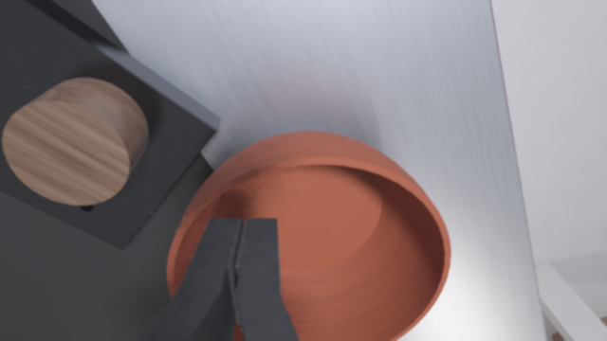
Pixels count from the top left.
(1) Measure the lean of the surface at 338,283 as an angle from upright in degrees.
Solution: Approximately 24°.
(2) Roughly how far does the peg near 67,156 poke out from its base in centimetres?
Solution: Approximately 2.8 cm.
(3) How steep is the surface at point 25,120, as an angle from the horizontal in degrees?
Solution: Approximately 0°.
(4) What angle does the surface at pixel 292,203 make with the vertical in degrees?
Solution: Approximately 90°.
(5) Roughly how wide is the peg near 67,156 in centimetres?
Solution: Approximately 4.4 cm.
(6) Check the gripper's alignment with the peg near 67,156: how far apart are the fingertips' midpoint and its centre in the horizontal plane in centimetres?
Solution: Approximately 6.8 cm.
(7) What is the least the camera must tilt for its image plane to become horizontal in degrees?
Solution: Approximately 30°.
